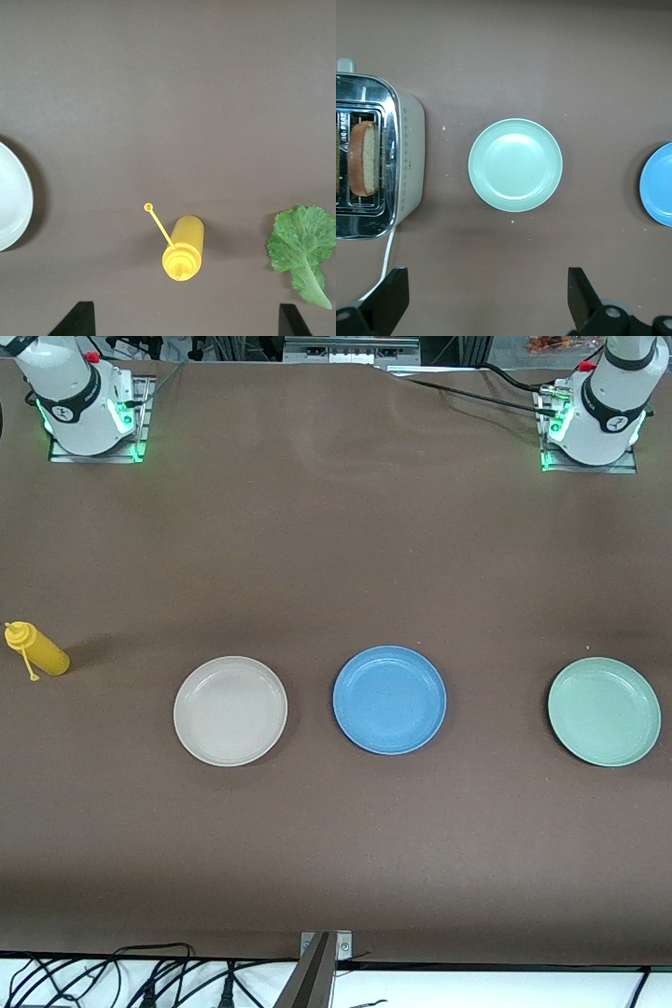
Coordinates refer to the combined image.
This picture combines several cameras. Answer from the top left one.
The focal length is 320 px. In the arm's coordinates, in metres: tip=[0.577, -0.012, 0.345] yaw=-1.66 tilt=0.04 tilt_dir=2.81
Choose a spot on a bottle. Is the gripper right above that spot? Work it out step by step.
Bottle: pixel (183, 249)
Spot straight below the gripper: (203, 200)
Gap right in the picture ~ -0.022 m
Gap up in the picture ~ -0.035 m
Picture right, in the arm's axes = (cos(yaw), sin(yaw)) = (cos(-1.66), sin(-1.66)) = (-0.089, -0.996)
Picture up, in the arm's axes = (-sin(yaw), cos(yaw)) = (0.996, -0.089)
Move = gap right * picture right + gap up * picture up = -0.022 * (-0.089, -0.996) + (-0.035) * (0.996, -0.089) = (-0.033, 0.025) m
Goal = tip + move = (0.577, -0.012) + (-0.033, 0.025) = (0.544, 0.013) m
Length of the move = sqrt((-0.033)**2 + 0.025**2) = 0.041 m
Lined up (within 0.02 m)? 0.041 >= 0.02, so no
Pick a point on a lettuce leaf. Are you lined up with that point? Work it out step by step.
Lettuce leaf: pixel (303, 249)
Spot straight below the gripper: (203, 200)
Gap right in the picture ~ 0.158 m
Gap up in the picture ~ -0.077 m
Picture right, in the arm's axes = (cos(yaw), sin(yaw)) = (cos(-1.66), sin(-1.66)) = (-0.089, -0.996)
Picture up, in the arm's axes = (-sin(yaw), cos(yaw)) = (0.996, -0.089)
Move = gap right * picture right + gap up * picture up = 0.158 * (-0.089, -0.996) + (-0.077) * (0.996, -0.089) = (-0.091, -0.151) m
Goal = tip + move = (0.577, -0.012) + (-0.091, -0.151) = (0.486, -0.163) m
Length of the move = sqrt((-0.091)**2 + (-0.151)**2) = 0.176 m
Lined up (within 0.02 m)? 0.176 >= 0.02, so no
